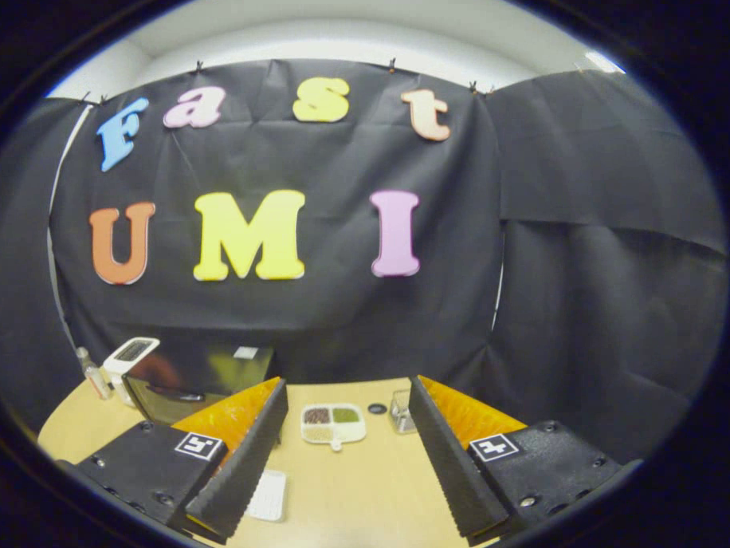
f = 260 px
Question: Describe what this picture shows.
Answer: A fisheye view past two gripper fingers shows a light wooden table with a few kitchen items on it, in front of a black curtain decorated with colourful letters.

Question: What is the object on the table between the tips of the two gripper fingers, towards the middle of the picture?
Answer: It is a white divided dish with different foods or grains in its compartments.

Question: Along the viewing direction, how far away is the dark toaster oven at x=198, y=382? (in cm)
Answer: about 38.8 cm

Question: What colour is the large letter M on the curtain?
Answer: Bright yellow

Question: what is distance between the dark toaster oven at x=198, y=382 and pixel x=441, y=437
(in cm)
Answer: about 50.5 cm

